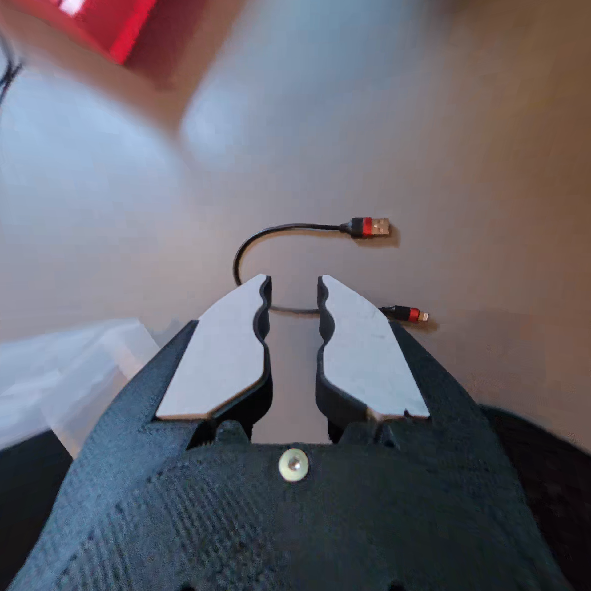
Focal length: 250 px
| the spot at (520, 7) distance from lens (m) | 0.172 |
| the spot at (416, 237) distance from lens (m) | 0.188 |
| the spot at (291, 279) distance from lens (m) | 0.202 |
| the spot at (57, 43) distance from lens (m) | 0.220 |
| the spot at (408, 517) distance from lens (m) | 0.043 |
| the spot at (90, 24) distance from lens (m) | 0.166 |
